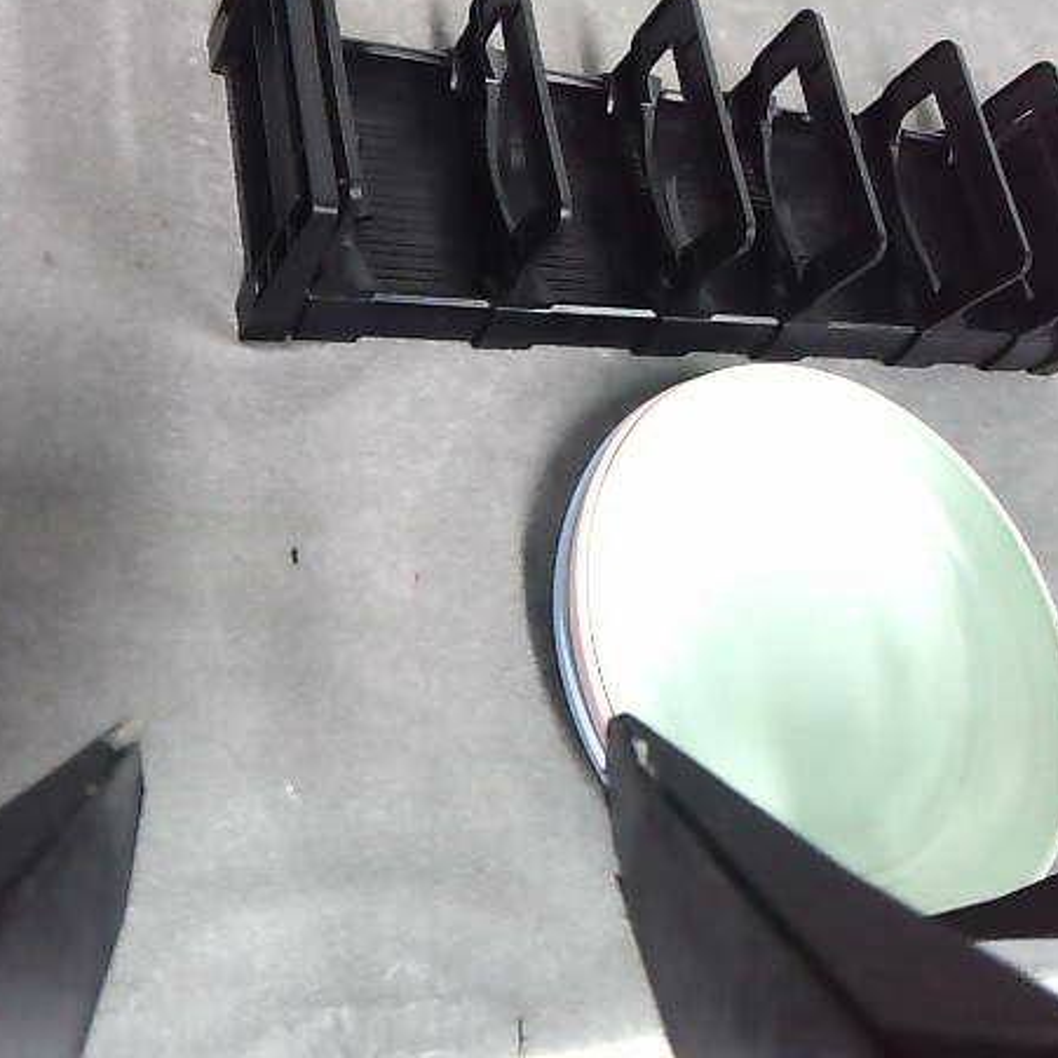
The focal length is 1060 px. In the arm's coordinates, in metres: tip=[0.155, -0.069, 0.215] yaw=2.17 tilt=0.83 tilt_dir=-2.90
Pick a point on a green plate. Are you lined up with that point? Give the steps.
Green plate: at (826, 611)
Spot straight below the gripper: (126, 873)
Error right in the image ≈ 0.255 m
Error up in the image ≈ 0.099 m
Image right, in the arm's axes = (cos(yaw), sin(yaw)) = (cos(2.17), sin(2.17)) = (-0.564, 0.826)
Image up, in the arm's axes = (-sin(yaw), cos(yaw)) = (-0.826, -0.564)
Move = error right × image right + error up × image up = 0.255 × (-0.564, 0.826) + 0.099 × (-0.826, -0.564) = (-0.226, 0.155) m
Target = tip + move = (0.155, -0.069) + (-0.226, 0.155) = (-0.071, 0.086) m
Length of the move = √((-0.226)² + 0.155²) = 0.274 m
Lined up (within 0.02 m)? 0.274 ≥ 0.02, so no
